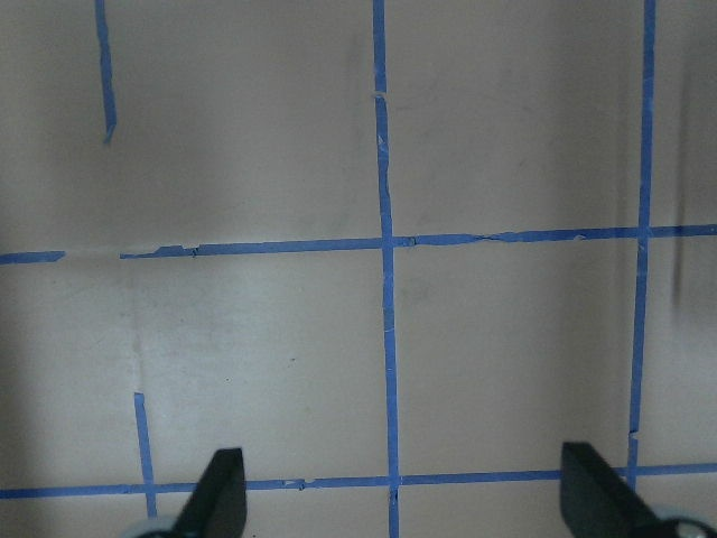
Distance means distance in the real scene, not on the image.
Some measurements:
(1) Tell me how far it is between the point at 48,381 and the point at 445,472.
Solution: My estimate is 0.40 meters.
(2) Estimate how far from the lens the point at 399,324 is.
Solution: 0.50 meters, roughly.
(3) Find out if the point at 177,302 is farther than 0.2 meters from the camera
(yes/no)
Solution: Yes
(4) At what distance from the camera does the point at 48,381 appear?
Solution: Its depth is about 0.50 meters.
